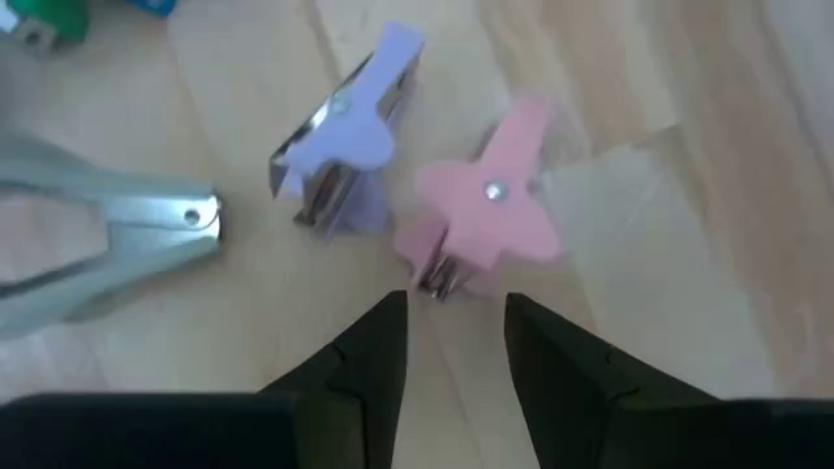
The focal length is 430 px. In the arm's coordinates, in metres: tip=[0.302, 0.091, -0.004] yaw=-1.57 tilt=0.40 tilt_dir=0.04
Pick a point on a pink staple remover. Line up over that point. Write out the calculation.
Pink staple remover: pixel (488, 220)
Spot straight below the gripper: (455, 303)
Offset right in the picture ≈ 0.004 m
Offset up in the picture ≈ 0.021 m
Picture right, in the arm's axes = (cos(yaw), sin(yaw)) = (cos(-1.57), sin(-1.57)) = (0.001, -1.000)
Picture up, in the arm's axes = (-sin(yaw), cos(yaw)) = (1.000, 0.001)
Move = offset right · picture right + offset up · picture up = 0.004 · (0.001, -1.000) + 0.021 · (1.000, 0.001) = (0.021, -0.004) m
New position = tip + move = (0.302, 0.091) + (0.021, -0.004) = (0.323, 0.087) m
Distance to move = √(0.021² + (-0.004)²) = 0.021 m
Lined up before moving (within 0.02 m)? 0.021 ≥ 0.02, so no
